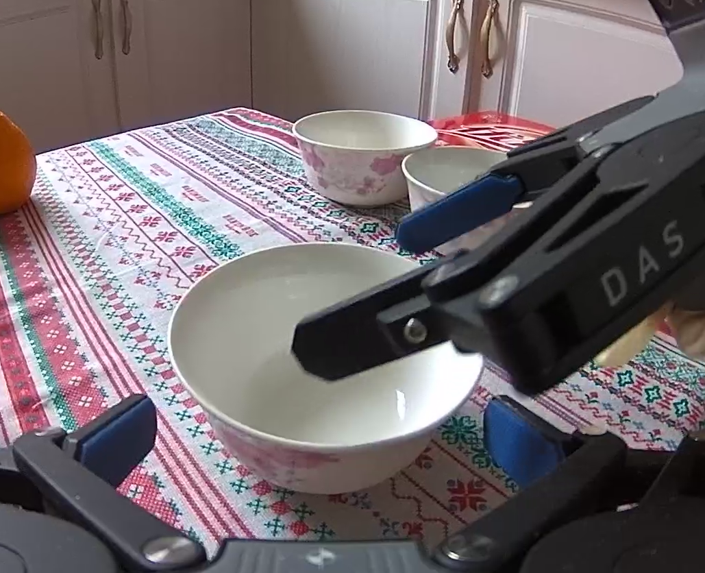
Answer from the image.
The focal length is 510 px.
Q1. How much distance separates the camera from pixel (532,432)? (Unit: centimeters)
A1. 11.3 centimeters

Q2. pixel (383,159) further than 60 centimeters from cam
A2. no

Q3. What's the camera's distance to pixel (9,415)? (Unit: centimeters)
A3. 19.1 centimeters

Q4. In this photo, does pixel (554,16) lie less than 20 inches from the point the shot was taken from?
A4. no

